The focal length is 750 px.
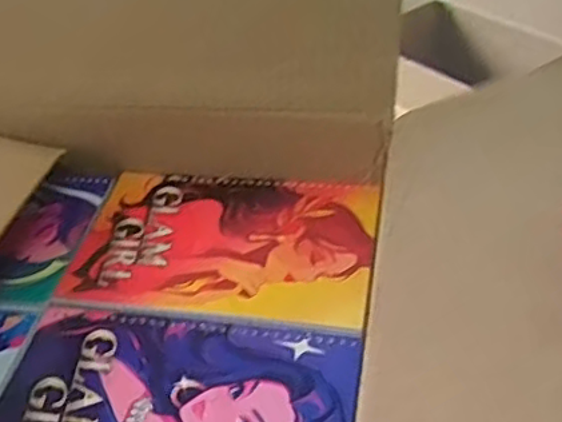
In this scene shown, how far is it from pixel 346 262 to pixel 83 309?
6.72 inches

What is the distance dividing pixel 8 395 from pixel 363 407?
0.210 m

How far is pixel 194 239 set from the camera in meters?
0.507

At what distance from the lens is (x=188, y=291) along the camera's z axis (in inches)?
18.42

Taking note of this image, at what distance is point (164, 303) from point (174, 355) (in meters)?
0.045

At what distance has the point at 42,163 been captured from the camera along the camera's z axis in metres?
0.553

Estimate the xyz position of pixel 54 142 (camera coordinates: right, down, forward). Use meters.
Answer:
(-0.177, -0.053, 0.574)

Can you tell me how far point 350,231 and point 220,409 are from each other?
174 mm

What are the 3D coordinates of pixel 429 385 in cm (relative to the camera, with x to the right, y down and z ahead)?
(6.1, 7.2, 31.0)

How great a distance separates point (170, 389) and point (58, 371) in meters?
0.069

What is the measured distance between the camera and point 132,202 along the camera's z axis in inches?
21.67

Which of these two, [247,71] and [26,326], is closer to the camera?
[26,326]

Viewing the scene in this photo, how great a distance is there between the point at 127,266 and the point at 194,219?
63mm

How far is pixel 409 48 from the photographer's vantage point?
6.422ft

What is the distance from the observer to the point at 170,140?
0.577 metres

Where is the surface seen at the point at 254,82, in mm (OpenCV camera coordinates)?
(-21, -91, 557)

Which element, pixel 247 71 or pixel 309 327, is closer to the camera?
pixel 309 327

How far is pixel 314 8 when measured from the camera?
0.527 metres

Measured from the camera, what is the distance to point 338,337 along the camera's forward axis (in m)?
0.430

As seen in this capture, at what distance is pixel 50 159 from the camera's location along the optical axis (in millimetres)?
558
